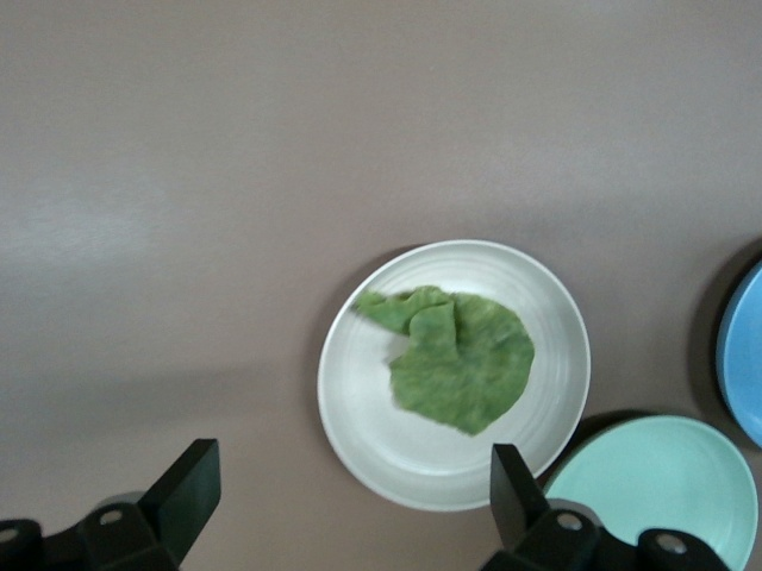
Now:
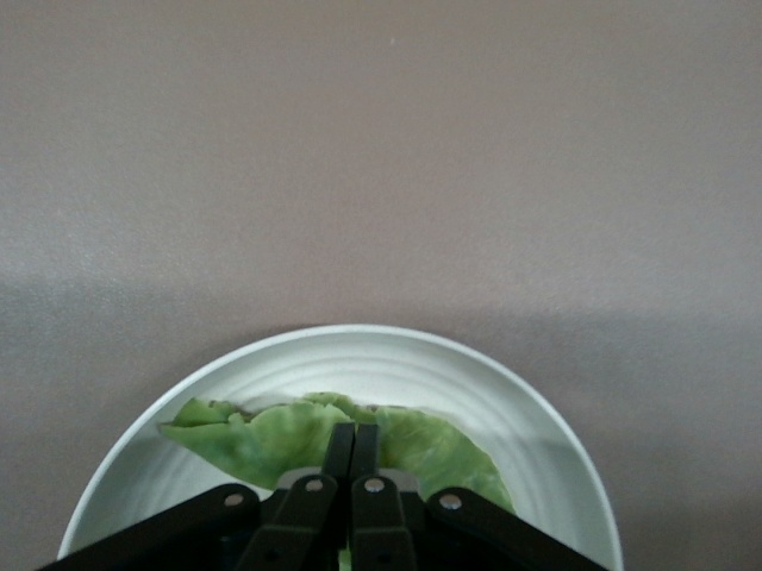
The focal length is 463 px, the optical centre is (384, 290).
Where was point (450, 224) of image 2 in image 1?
[479, 175]
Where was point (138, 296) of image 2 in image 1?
[317, 244]
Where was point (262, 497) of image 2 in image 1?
[404, 336]
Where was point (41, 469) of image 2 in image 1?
[285, 341]
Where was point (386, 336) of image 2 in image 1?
[458, 244]
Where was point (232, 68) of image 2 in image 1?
[344, 103]
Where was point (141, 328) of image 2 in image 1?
[322, 261]
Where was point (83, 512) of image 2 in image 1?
[328, 350]
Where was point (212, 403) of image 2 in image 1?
[374, 292]
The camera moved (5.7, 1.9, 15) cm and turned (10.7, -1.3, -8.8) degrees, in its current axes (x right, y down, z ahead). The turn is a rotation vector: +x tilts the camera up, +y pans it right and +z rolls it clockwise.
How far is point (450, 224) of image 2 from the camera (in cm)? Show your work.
Match in image 1: (479, 175)
Lens distortion: small
With the camera's turn undone = (479, 175) rotated by (-10.7, 1.3, 8.8) degrees = (497, 279)
Shift in y = 279 − 224 = 55 px
Pixels from centre = 279 − 290 = -11 px
Depth = (focal length × move down − pixels from centre × move ahead) ÷ shift = (463 × 1.9 − (-11) × 15) ÷ 55 = (879.7 − (-165)) ÷ 55 = 1044.7 ÷ 55 = 19.0 cm
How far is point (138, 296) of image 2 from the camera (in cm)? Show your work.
Match in image 1: (317, 244)
Lens distortion: small
With the camera's turn undone = (317, 244) rotated by (-10.7, 1.3, 8.8) degrees = (329, 322)
Shift in x = 329 − 138 = 191 px
Pixels from centre = 329 − 384 = -55 px
Depth = (focal length × move right − pixels from centre × move ahead) ÷ shift = (463 × 5.7 − (-55) × 15) ÷ 191 = (2639.1 − (-825)) ÷ 191 = 3464.1 ÷ 191 = 18.1 cm
